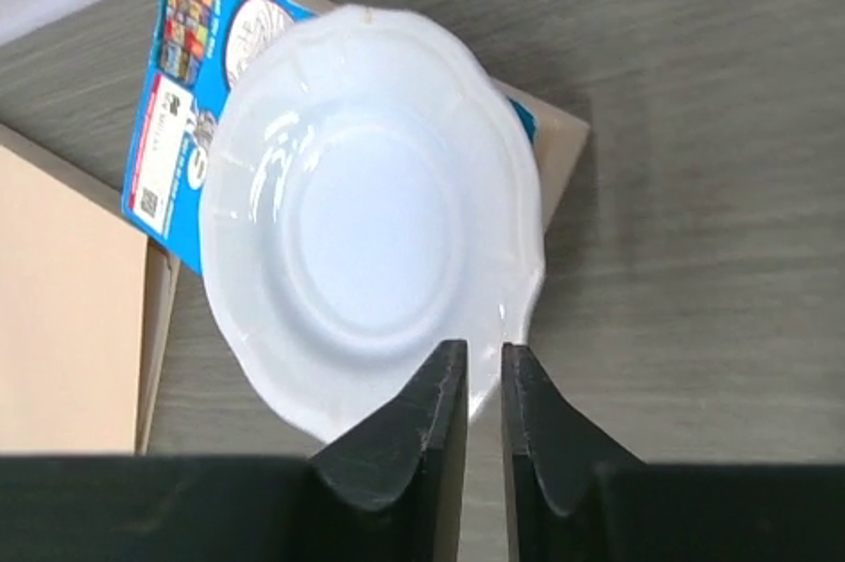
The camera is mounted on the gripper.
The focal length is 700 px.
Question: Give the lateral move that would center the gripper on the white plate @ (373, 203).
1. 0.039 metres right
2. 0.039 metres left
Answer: 2.

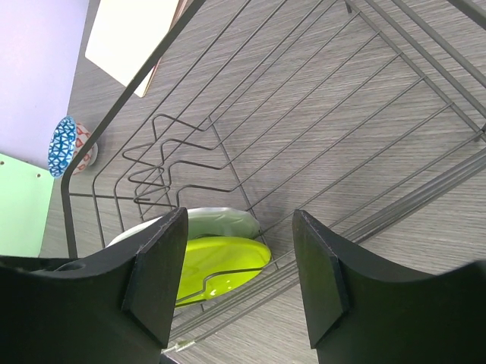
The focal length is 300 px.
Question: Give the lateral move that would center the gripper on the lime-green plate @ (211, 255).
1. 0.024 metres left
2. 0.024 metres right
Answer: 1.

